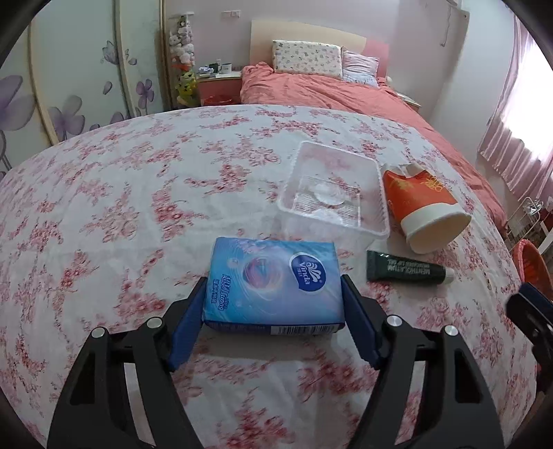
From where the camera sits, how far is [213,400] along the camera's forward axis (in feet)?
0.266

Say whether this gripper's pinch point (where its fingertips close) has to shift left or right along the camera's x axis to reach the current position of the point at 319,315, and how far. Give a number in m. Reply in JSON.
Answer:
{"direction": "right", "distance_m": 0.022}

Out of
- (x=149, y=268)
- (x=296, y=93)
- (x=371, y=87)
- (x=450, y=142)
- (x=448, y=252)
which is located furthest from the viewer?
(x=450, y=142)

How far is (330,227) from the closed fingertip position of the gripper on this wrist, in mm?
63

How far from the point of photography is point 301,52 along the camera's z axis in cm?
147.1

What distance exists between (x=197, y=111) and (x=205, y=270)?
0.279 m

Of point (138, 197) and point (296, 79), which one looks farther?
point (296, 79)

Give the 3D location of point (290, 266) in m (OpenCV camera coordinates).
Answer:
(0.008, 0.022, 0.112)

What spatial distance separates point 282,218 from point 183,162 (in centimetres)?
12.5

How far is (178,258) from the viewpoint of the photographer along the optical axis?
0.440ft

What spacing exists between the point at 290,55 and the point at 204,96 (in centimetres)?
88.4

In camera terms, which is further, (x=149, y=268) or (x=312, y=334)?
(x=149, y=268)

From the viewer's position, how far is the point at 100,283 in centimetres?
11.2

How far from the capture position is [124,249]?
133 mm

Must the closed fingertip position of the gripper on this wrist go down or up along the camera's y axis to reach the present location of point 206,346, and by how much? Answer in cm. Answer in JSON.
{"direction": "down", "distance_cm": 3.2}

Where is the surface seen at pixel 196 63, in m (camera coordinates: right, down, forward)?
(-0.803, -1.661, 1.595)

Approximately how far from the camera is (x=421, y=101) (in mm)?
2052

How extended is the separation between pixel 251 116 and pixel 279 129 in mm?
58

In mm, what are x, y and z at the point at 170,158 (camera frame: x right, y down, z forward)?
(-115, -74, 206)

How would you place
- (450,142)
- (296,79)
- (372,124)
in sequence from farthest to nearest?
(450,142) > (296,79) > (372,124)

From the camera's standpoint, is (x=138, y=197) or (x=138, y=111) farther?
(x=138, y=111)

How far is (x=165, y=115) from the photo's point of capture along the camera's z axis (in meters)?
0.288

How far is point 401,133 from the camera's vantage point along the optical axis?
1.025 ft

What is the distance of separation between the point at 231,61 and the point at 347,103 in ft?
4.424

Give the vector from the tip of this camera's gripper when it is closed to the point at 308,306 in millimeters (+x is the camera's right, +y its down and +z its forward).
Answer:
(17, 5, -30)

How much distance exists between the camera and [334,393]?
87 mm

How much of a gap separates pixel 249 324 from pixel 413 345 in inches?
2.88
